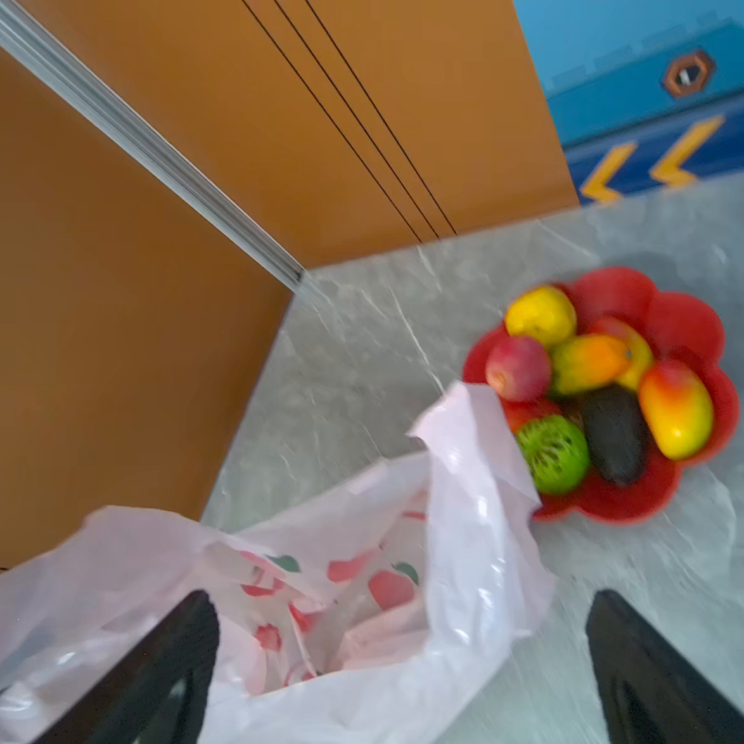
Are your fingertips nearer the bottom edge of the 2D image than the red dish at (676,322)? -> Yes.
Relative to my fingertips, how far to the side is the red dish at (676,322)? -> 256 mm right, roughly.
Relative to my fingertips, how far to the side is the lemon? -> 140 mm right, roughly.
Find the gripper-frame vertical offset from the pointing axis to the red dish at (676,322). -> You'd move 56 mm down.
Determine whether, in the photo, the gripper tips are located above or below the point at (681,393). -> In the photo, the gripper tips are below the point at (681,393).
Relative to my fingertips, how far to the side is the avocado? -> 186 mm right, roughly.
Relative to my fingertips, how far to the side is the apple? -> 107 mm right, roughly.
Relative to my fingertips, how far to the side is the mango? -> 218 mm right, roughly.
